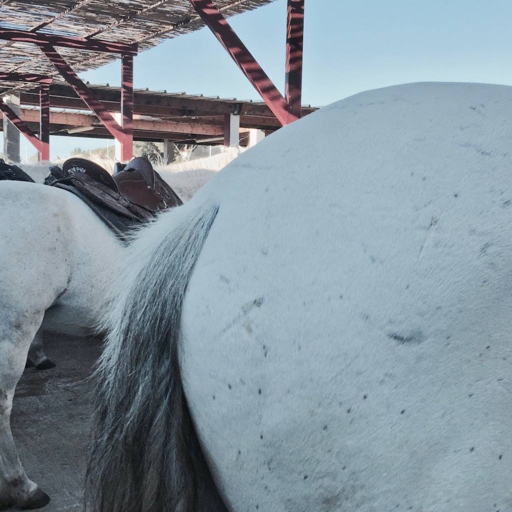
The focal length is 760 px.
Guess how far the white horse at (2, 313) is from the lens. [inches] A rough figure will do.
119 inches
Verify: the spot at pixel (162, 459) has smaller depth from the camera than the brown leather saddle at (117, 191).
yep
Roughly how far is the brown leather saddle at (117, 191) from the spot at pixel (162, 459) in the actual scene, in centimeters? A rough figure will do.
226 centimeters
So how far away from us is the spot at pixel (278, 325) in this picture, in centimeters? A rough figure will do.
136 centimeters
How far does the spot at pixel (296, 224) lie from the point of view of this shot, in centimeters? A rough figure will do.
138 centimeters
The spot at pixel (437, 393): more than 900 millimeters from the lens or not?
yep
